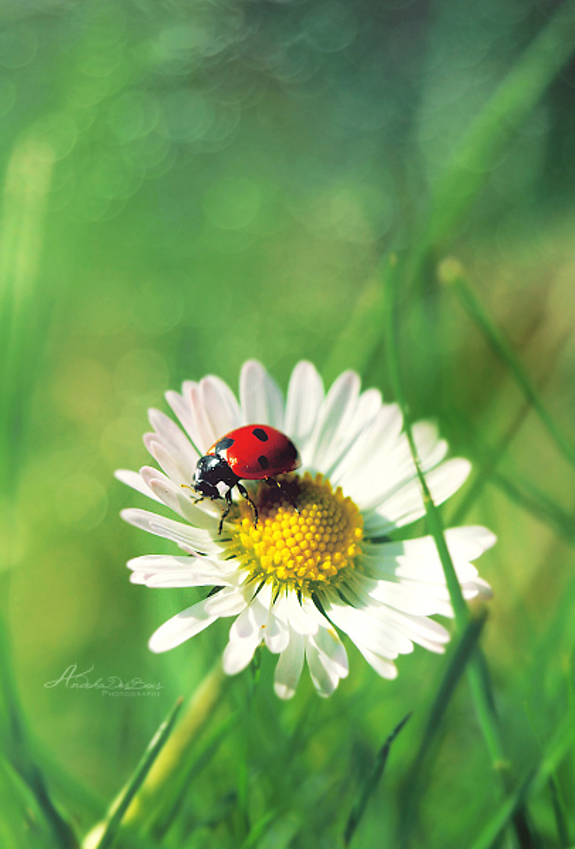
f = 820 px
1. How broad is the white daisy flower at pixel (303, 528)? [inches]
0.9 inches
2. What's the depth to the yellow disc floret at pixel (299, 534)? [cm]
5.1 centimeters
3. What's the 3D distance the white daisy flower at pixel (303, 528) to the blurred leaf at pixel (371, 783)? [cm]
1.5 centimeters
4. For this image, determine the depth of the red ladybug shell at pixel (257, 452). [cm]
5.3 centimeters
